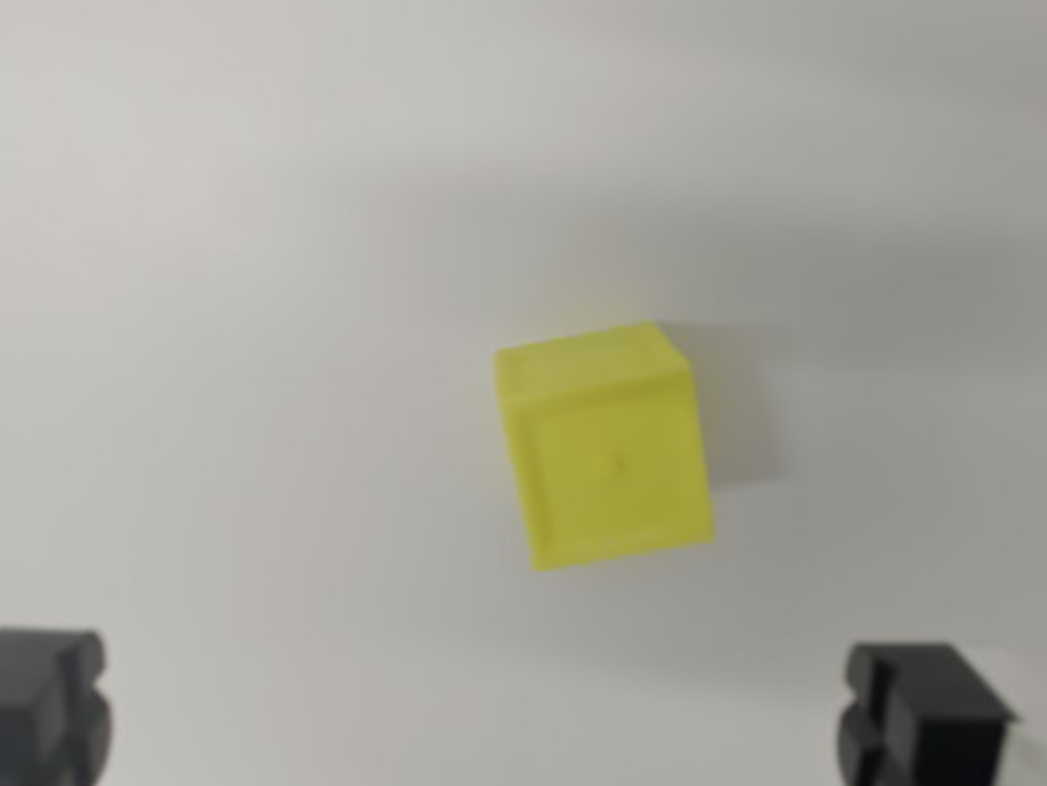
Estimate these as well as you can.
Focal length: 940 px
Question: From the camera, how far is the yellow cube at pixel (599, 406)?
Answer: approximately 26.4 centimetres

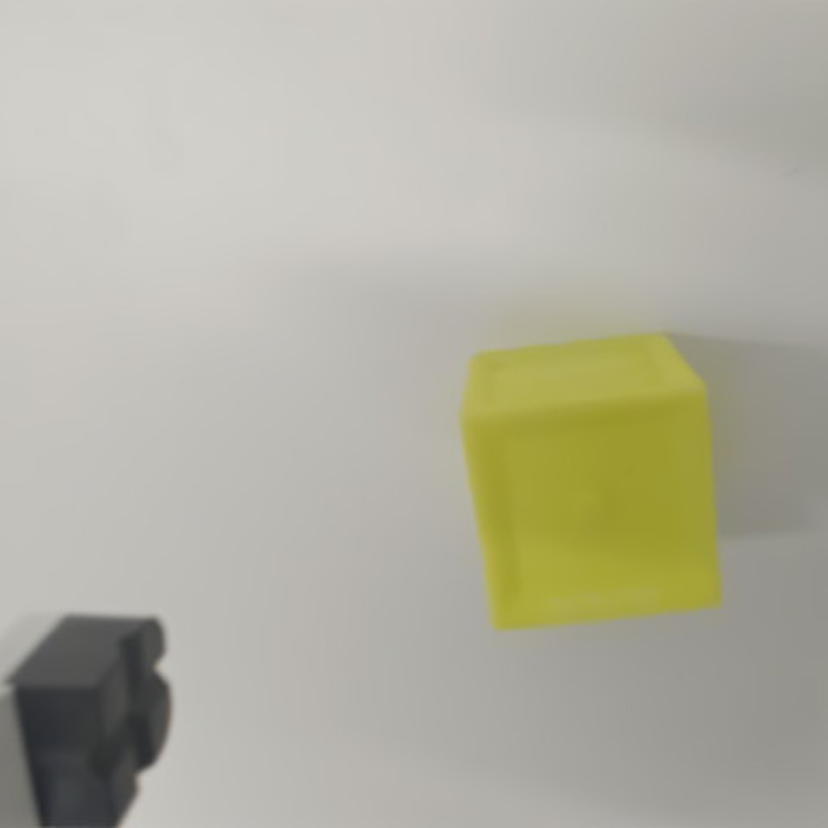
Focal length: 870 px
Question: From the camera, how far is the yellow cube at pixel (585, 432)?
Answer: approximately 19.4 centimetres

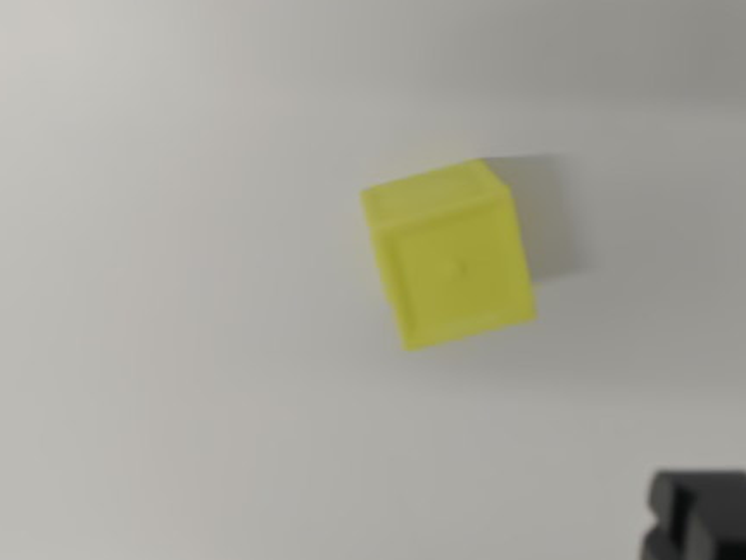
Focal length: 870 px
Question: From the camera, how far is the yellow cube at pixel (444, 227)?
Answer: approximately 33.3 centimetres

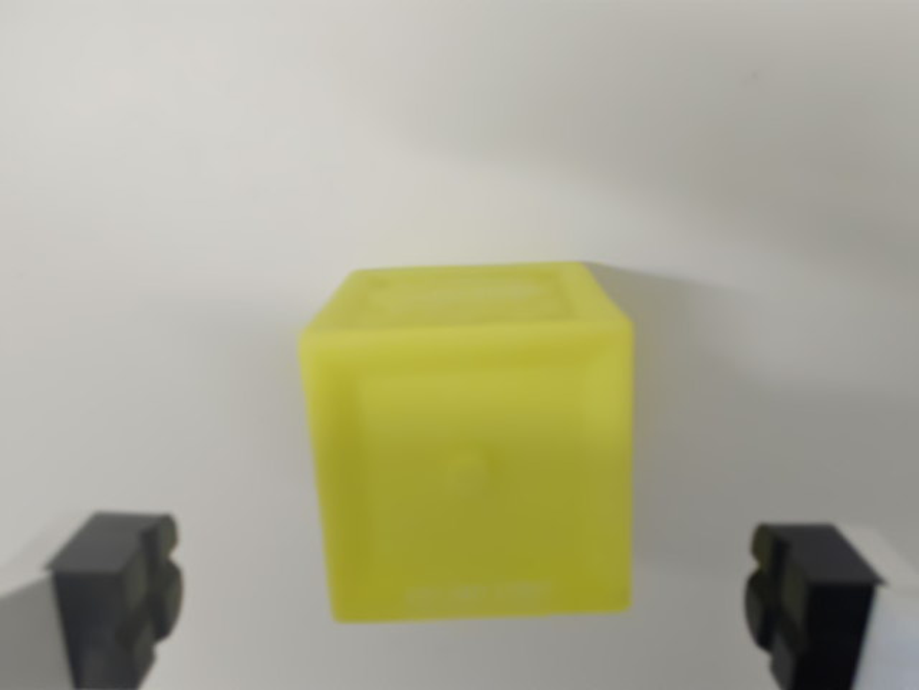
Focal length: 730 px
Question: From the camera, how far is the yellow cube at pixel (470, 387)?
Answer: approximately 12.2 centimetres

